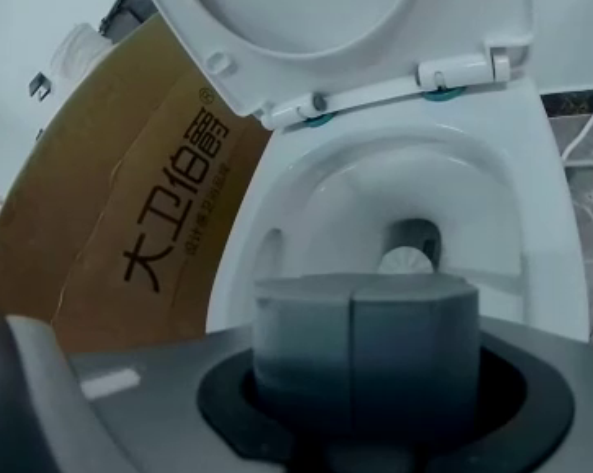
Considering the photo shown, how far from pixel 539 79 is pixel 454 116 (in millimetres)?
480

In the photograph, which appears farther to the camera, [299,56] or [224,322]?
[224,322]

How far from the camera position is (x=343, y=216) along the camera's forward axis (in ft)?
1.204

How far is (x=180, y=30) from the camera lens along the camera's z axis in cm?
23.2

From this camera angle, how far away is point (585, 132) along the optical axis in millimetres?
261

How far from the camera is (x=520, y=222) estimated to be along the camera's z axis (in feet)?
0.403

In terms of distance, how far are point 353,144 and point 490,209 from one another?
17.7cm

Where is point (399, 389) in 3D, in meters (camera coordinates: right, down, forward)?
(0.026, 0.046, 0.064)

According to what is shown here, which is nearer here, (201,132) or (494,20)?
(494,20)

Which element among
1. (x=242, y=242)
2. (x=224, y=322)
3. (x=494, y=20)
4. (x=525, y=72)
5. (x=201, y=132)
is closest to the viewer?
(x=494, y=20)

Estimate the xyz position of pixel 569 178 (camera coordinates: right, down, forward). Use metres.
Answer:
(0.592, -0.107, 0.314)

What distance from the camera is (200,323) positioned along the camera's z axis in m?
0.481

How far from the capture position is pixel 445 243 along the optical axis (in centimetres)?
30.9

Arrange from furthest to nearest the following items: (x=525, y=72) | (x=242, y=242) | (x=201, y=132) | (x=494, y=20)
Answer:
(x=201, y=132)
(x=242, y=242)
(x=525, y=72)
(x=494, y=20)

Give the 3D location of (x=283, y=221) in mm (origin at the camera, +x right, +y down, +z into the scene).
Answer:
(-17, -20, 335)

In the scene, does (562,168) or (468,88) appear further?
(468,88)

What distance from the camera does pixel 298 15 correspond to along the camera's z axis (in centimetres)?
18.4

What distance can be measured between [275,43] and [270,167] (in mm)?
156

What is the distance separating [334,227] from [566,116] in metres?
0.692

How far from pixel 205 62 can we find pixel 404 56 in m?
0.234

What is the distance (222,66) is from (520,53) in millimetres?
313

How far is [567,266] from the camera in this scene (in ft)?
0.301

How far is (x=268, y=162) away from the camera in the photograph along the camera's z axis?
34.1 cm
